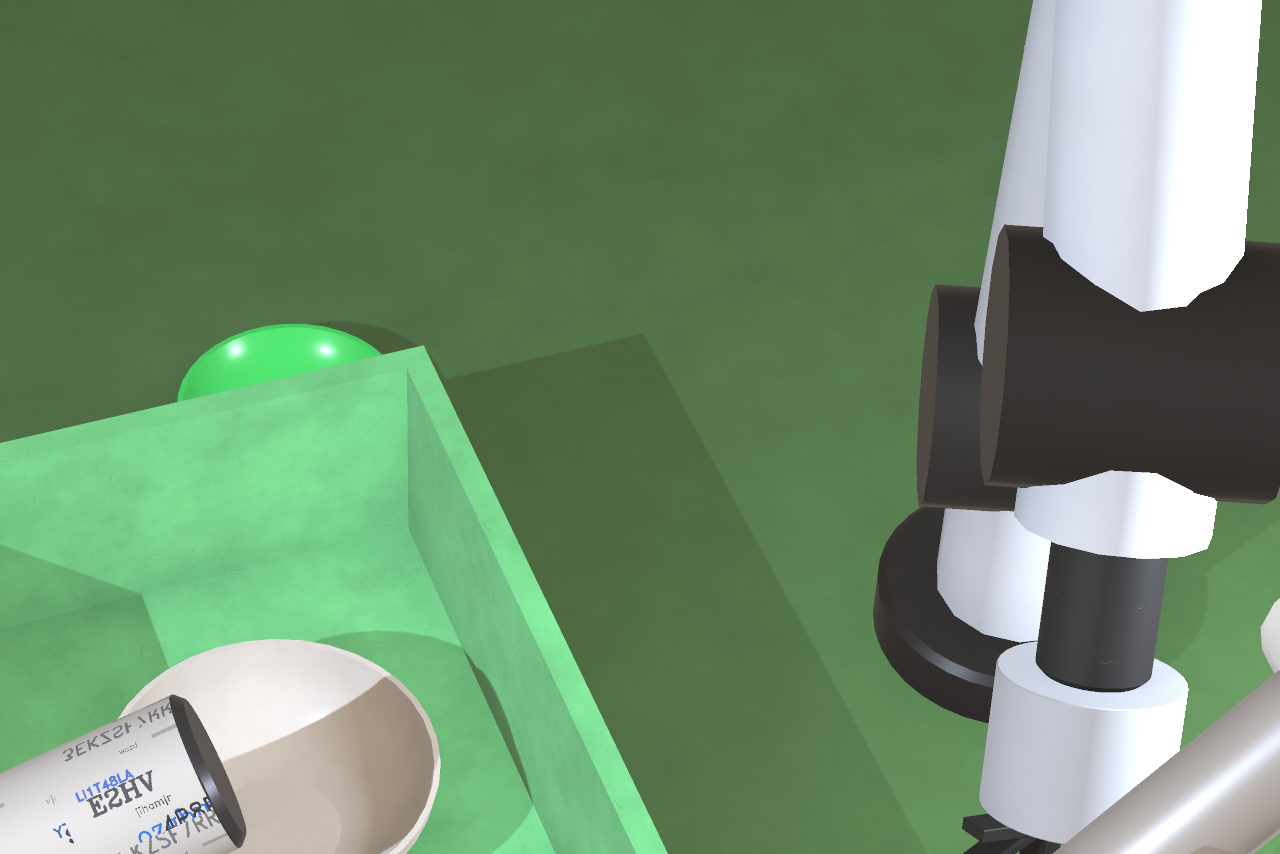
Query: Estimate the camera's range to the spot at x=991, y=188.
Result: 204 cm.
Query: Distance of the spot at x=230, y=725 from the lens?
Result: 170 cm.
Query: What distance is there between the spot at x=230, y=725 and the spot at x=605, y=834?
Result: 23 cm.
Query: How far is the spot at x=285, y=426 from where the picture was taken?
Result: 173 cm.
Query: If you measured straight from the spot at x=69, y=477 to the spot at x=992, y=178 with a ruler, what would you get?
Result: 62 cm.
